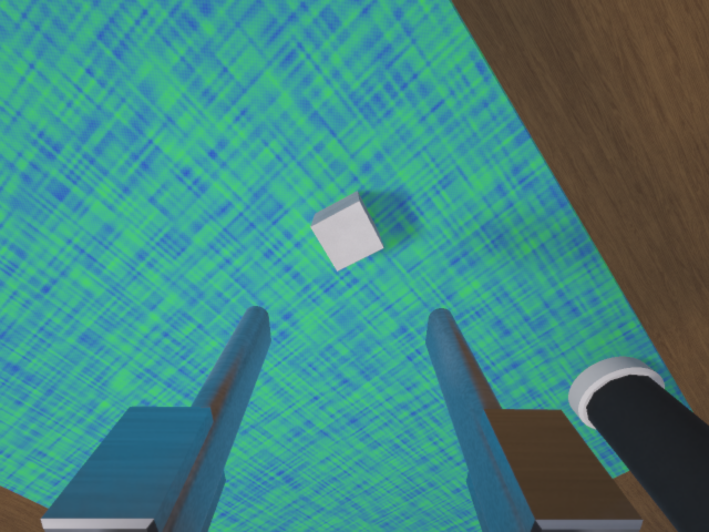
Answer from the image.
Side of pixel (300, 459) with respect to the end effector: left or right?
left
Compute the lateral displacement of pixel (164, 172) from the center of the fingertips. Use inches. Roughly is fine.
left by 6
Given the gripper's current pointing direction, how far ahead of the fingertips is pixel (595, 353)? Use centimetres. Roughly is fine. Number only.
16
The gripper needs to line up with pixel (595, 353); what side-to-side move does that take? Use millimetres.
right by 259
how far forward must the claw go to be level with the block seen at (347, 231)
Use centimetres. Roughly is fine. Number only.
11
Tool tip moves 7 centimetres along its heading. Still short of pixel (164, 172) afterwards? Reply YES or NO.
YES
